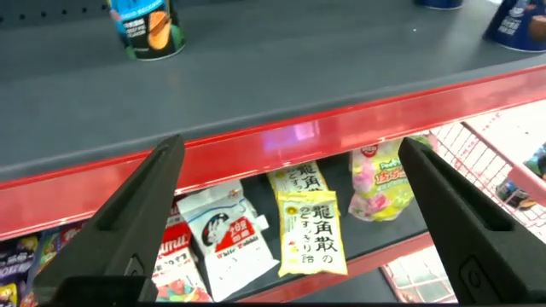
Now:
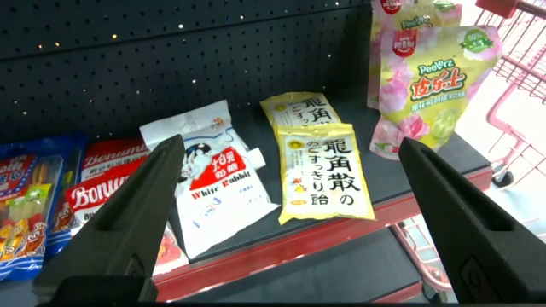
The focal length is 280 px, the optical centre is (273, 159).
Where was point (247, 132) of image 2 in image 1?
[255, 196]
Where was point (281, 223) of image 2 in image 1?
[280, 275]
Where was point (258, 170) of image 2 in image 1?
[263, 232]
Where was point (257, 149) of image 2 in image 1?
[262, 216]
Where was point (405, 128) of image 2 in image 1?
[372, 203]
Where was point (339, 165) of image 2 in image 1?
[323, 229]
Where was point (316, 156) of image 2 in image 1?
[306, 221]
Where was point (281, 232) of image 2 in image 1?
[281, 281]
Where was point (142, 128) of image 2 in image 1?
[178, 202]
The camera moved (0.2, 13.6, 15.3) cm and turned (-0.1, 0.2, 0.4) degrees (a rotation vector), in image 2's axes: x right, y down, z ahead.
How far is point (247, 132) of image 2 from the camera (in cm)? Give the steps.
Match in image 1: (255, 196)
Lens distortion: small
Without the rotation = (255, 196) rotated by (0.1, -0.2, -0.4) degrees = (254, 196)
Parallax in y = 196 − 132 = 64 px
Pixels from centre = 196 − 159 = 37 px
Depth = (focal length × move down − pixels from centre × move ahead) / parallax = (280 × 13.6 − 37 × 15.3) / 64 = (3808 − 566.1) / 64 = 3241.9 / 64 = 50.7 cm
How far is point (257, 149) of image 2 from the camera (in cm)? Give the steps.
Match in image 1: (262, 216)
Lens distortion: small
Without the rotation = (262, 216) rotated by (0.1, -0.2, -0.4) degrees = (261, 216)
Parallax in y = 216 − 149 = 67 px
Pixels from centre = 216 − 159 = 57 px
Depth = (focal length × move down − pixels from centre × move ahead) / parallax = (280 × 13.6 − 57 × 15.3) / 67 = (3808 − 872.1) / 67 = 2935.9 / 67 = 43.8 cm
